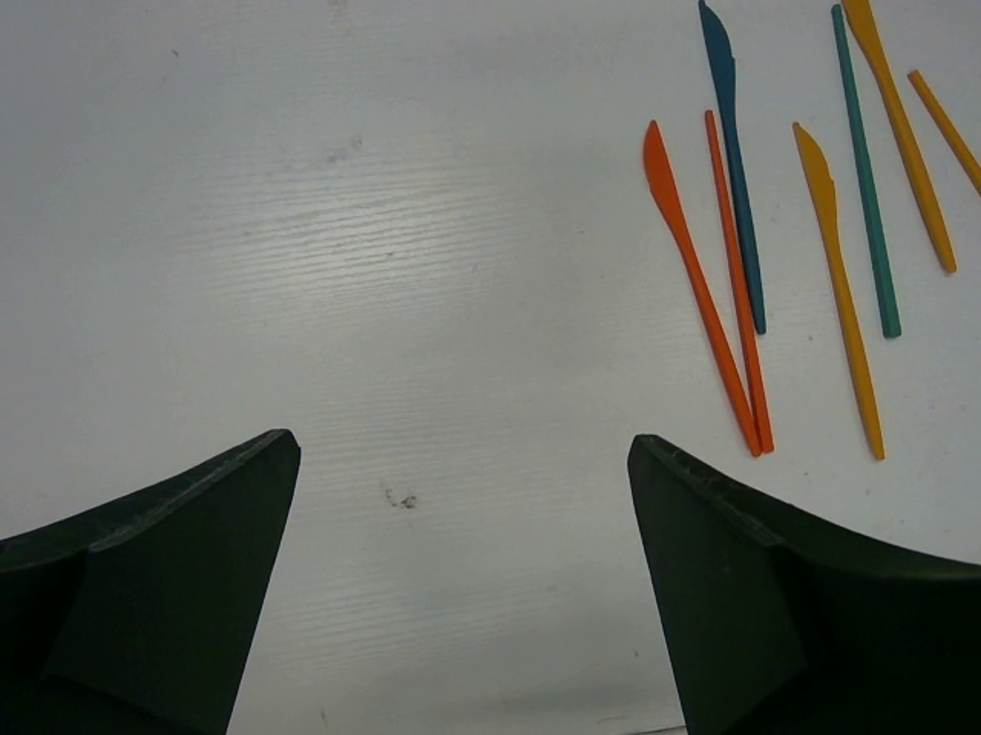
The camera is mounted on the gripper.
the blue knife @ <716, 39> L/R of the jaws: right
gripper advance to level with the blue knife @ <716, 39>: 10.5 inches
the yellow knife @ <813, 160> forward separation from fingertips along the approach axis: 8.5 inches
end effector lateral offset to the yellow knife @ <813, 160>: right 7.2 inches
